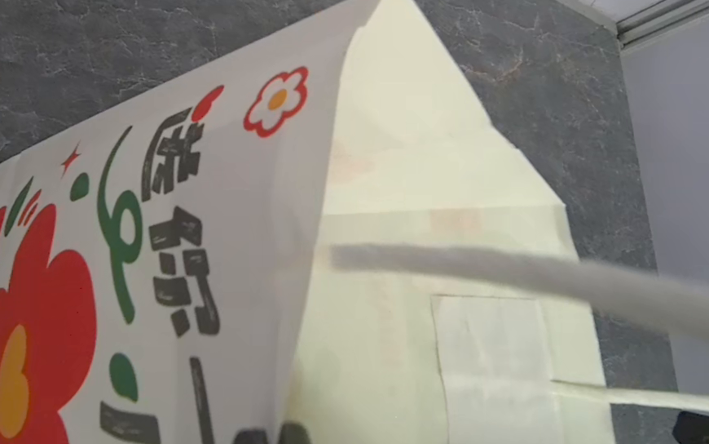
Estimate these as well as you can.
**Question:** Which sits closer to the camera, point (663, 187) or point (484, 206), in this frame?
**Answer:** Depth-wise, of point (663, 187) and point (484, 206), the nearer is point (484, 206).

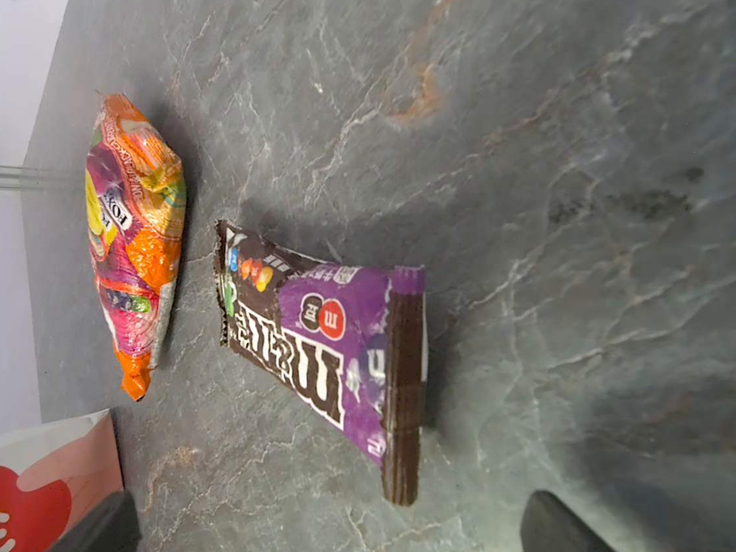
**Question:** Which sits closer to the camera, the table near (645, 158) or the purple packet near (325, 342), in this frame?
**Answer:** Depth-wise, of the table near (645, 158) and the purple packet near (325, 342), the nearer is the table.

